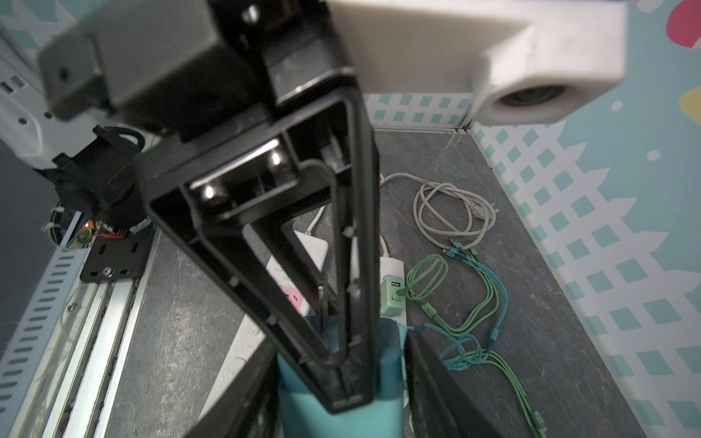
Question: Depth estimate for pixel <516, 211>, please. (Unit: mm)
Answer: 595 millimeters

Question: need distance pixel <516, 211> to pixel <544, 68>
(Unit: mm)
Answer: 644 millimeters

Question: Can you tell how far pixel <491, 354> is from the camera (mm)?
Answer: 380 millimeters

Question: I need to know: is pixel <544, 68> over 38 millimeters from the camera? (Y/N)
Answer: Y

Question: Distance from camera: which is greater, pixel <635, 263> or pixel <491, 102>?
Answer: pixel <635, 263>

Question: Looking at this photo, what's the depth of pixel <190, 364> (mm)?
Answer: 311 millimeters

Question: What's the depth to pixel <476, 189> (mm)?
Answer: 572 millimeters

